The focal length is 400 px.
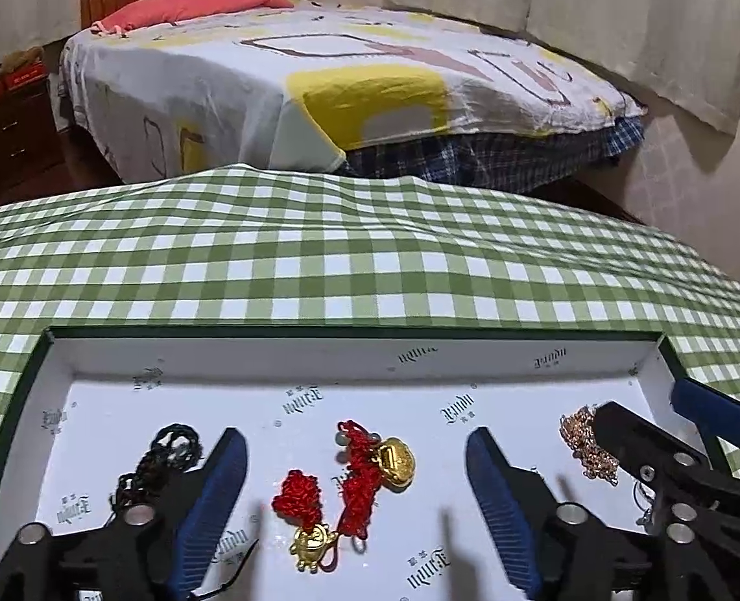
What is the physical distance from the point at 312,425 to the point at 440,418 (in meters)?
0.058

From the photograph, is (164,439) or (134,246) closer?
(164,439)

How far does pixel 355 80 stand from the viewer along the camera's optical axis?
36.7cm

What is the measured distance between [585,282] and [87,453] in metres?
0.312

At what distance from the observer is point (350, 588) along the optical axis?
11.7 centimetres

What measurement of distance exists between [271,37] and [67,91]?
1.738m

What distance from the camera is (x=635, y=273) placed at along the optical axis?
0.296m

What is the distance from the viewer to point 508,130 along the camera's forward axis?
588mm

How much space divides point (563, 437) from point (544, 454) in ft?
0.052

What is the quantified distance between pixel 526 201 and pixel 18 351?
458mm

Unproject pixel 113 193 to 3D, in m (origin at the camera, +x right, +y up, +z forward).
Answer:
(-0.258, 0.114, 0.335)

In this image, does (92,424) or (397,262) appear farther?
(397,262)

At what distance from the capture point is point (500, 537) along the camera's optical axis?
81 mm

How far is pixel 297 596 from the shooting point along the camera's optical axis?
0.112 m

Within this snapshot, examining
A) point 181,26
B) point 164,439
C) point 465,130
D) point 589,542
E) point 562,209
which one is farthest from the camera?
point 181,26

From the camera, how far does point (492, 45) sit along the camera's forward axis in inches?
36.92

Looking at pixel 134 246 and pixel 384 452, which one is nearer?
pixel 384 452

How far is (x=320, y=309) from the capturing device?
8.46 inches

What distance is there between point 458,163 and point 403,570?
0.489 meters

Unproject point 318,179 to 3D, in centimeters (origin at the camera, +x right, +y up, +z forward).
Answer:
(-4.6, 11.1, 35.1)

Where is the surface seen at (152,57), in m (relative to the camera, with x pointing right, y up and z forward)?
(-0.367, 0.430, 0.519)

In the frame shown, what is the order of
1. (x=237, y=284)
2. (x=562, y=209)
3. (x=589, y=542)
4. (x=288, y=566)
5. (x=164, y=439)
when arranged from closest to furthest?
1. (x=589, y=542)
2. (x=288, y=566)
3. (x=164, y=439)
4. (x=237, y=284)
5. (x=562, y=209)

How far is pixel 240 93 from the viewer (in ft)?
1.211
